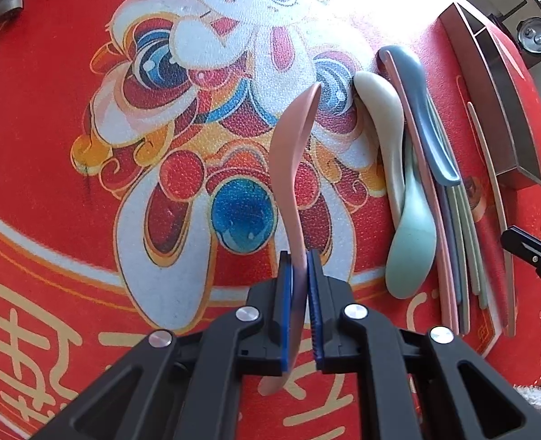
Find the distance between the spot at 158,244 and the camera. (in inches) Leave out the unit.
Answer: 5.1
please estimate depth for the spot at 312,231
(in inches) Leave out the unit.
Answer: 6.1
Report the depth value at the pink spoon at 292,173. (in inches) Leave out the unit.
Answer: 4.4
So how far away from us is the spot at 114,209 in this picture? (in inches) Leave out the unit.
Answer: 4.9
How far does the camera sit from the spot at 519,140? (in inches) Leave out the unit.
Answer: 9.4
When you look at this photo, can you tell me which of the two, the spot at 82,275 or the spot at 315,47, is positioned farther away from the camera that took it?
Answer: spot at 315,47
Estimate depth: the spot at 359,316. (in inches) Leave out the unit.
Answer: 3.1
